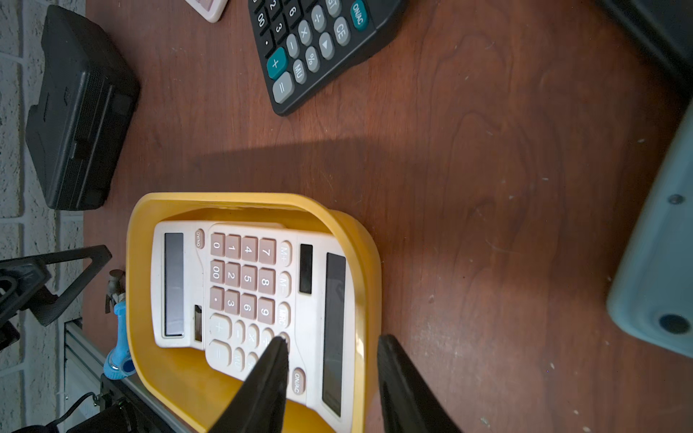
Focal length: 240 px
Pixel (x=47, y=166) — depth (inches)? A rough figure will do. That's 14in.
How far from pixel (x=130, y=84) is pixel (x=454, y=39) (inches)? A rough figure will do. Just about 16in.
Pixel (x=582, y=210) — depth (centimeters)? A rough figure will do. 12cm, roughly.
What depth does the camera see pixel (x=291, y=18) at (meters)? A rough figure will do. The depth is 0.19m.
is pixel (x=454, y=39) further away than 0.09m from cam yep
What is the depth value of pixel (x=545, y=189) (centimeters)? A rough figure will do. Roughly 13cm from the viewpoint.
